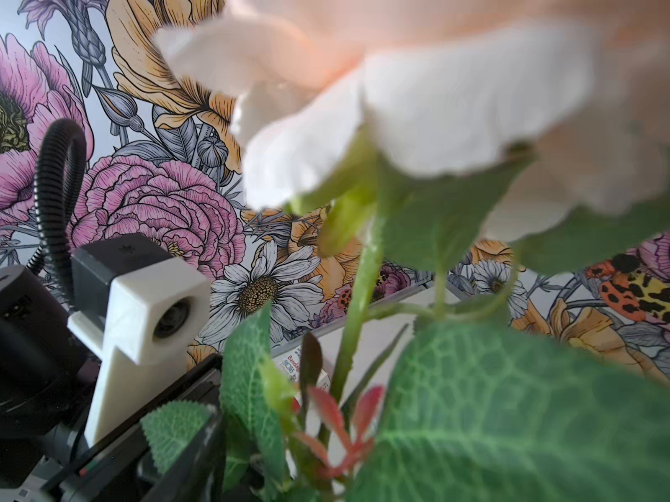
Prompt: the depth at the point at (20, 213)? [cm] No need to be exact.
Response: 40 centimetres

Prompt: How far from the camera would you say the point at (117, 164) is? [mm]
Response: 434 millimetres

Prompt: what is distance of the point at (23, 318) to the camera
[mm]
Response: 131 millimetres

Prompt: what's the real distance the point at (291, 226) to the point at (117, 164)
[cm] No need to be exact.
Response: 32 centimetres

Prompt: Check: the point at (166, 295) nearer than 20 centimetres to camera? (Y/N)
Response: Y

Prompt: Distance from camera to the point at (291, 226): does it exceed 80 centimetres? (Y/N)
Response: N

